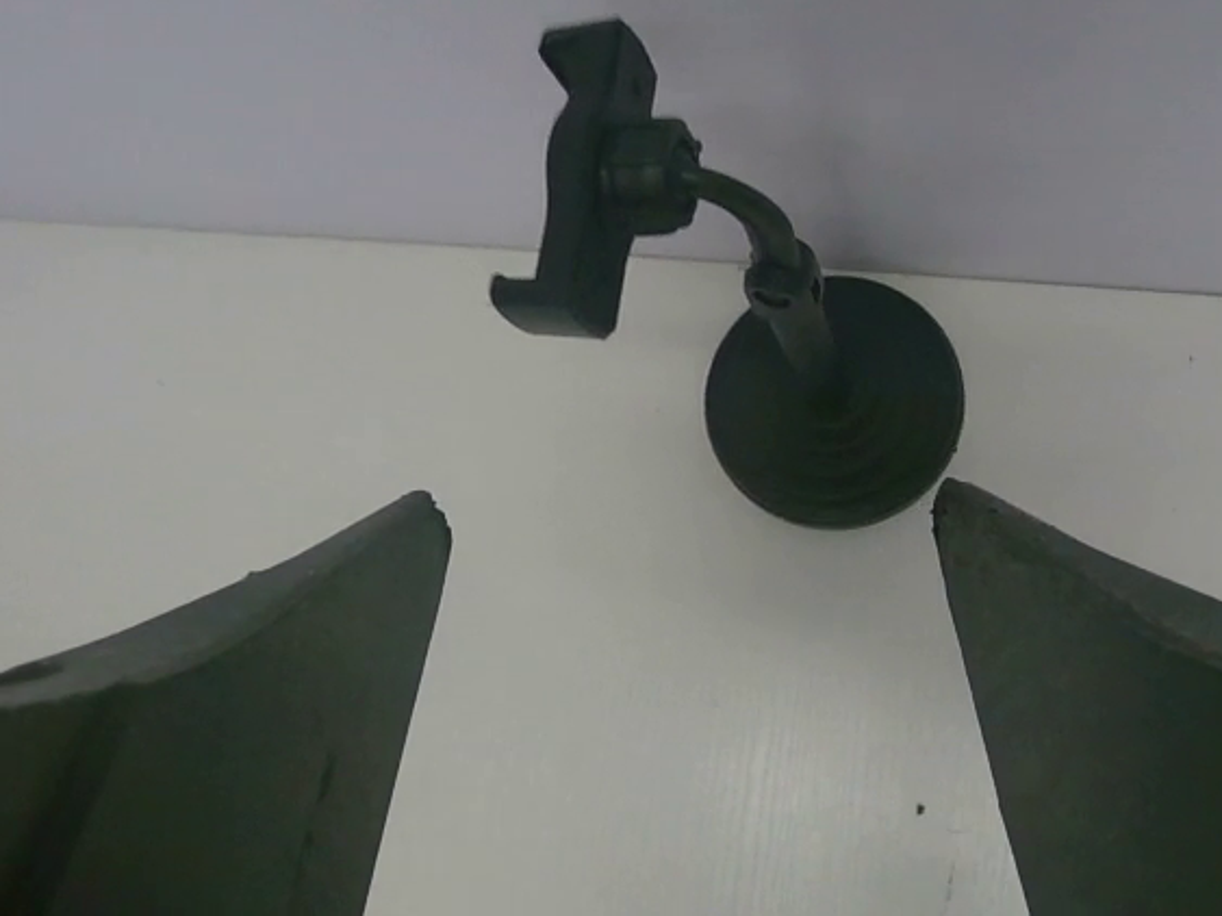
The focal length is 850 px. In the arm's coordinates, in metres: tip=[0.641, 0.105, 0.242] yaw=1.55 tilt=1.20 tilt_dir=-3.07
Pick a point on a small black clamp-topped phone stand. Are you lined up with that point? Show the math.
Small black clamp-topped phone stand: pixel (836, 389)
Where the gripper would land, going straight down: (819, 601)
Gap right in the image ≈ 0.013 m
Gap up in the image ≈ 0.083 m
Image right, in the arm's axes = (cos(yaw), sin(yaw)) = (cos(1.55), sin(1.55)) = (0.021, 1.000)
Image up, in the arm's axes = (-sin(yaw), cos(yaw)) = (-1.000, 0.021)
Move = gap right * image right + gap up * image up = 0.013 * (0.021, 1.000) + 0.083 * (-1.000, 0.021) = (-0.083, 0.015) m
Target = tip + move = (0.641, 0.105) + (-0.083, 0.015) = (0.558, 0.120) m
Length of the move = sqrt((-0.083)^2 + 0.015^2) = 0.084 m
Lined up (within 0.02 m)? 0.084 >= 0.02, so no
